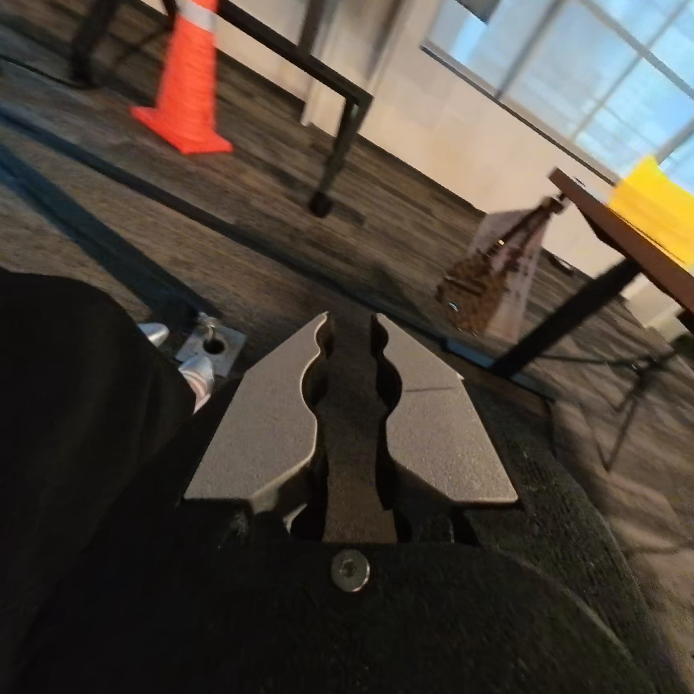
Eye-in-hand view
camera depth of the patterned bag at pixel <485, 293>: 1.00 meters
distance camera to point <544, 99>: 2.54 meters
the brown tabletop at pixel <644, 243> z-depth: 0.55 meters
